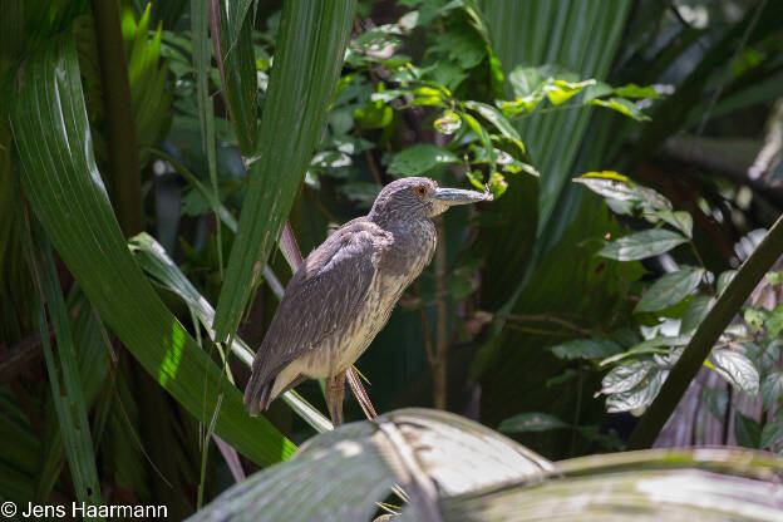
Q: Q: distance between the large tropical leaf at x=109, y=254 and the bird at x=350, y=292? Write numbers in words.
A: Twenty-five centimetres
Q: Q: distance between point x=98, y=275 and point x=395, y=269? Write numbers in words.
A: Thirty centimetres
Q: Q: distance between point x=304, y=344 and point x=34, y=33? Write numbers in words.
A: Forty-nine centimetres
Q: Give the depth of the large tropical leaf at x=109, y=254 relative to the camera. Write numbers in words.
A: One hundred twenty-three centimetres
